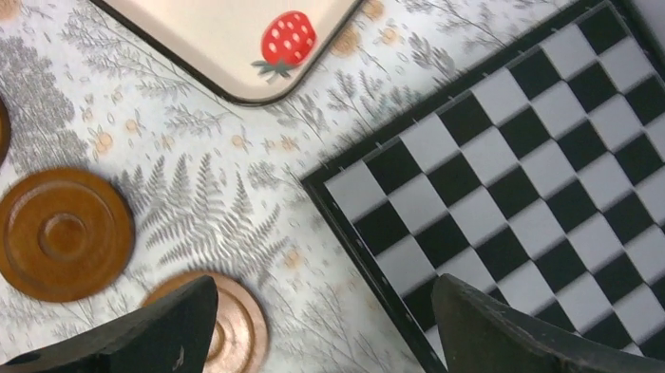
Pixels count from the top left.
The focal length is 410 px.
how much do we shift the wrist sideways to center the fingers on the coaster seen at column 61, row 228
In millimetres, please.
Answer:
214 mm to the left.
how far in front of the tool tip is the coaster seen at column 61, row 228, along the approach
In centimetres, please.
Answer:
13.1 cm.
